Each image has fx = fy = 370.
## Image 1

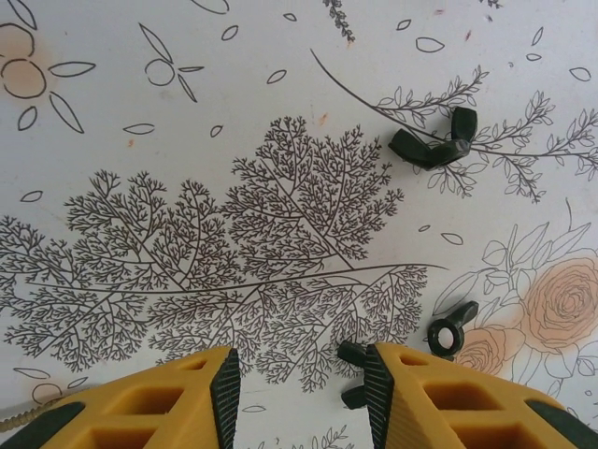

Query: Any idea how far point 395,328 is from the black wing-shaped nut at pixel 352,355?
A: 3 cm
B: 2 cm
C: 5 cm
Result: B
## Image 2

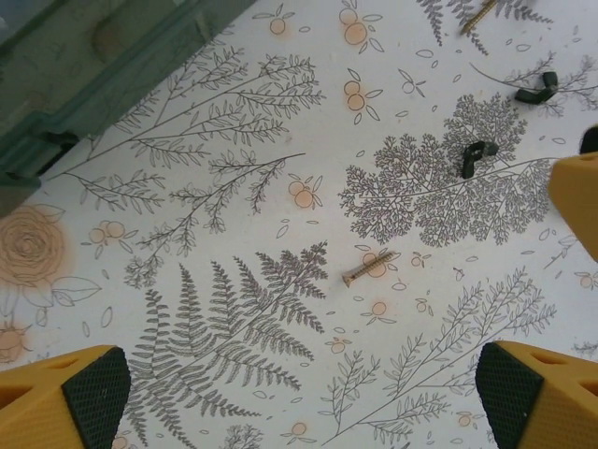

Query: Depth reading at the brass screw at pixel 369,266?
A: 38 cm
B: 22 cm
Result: B
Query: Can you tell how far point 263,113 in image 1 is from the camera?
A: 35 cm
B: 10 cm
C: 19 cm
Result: B
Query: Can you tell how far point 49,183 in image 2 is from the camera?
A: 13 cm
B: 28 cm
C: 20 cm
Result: C
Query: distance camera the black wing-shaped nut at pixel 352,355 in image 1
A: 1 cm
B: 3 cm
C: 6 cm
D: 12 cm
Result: D
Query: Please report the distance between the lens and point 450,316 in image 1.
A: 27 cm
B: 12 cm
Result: B
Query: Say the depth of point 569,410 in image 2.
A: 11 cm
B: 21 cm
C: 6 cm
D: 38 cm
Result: C
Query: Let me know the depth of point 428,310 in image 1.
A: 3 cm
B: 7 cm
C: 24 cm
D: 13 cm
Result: D
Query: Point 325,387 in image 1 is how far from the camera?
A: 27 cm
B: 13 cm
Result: B
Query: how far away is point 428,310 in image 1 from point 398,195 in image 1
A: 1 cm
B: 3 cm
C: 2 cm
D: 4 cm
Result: D
